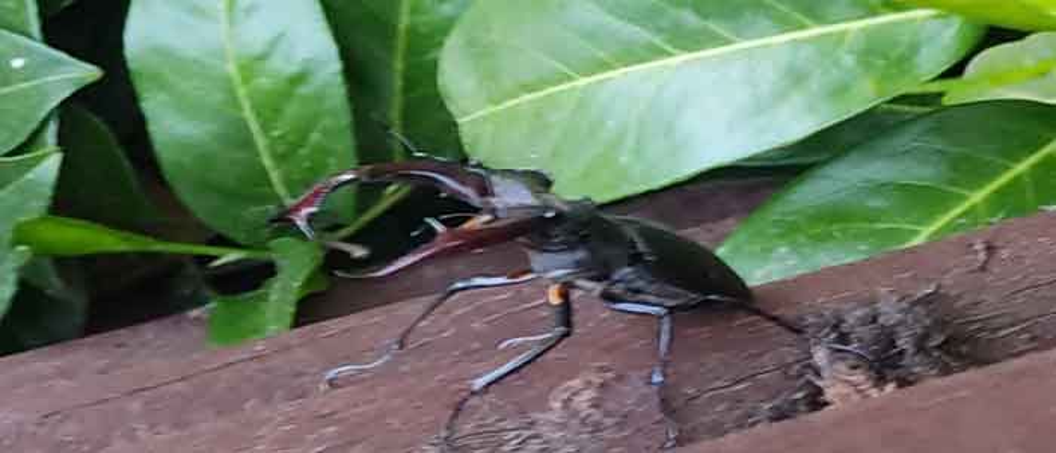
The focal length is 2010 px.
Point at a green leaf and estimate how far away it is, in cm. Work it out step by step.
Location: (109, 240)
Opposite edges: (15, 231), (269, 255)
Span in pixels = √((269 − 15)² + (255 − 231)²) = 255 px
True span ≈ 3.8 cm
Distance = focal length × true span ÷ span in pixels = 2010 × 3.8 ÷ 255 = 30.0 cm
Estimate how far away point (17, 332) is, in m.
0.323
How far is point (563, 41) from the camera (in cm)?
31.1
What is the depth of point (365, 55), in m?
0.330
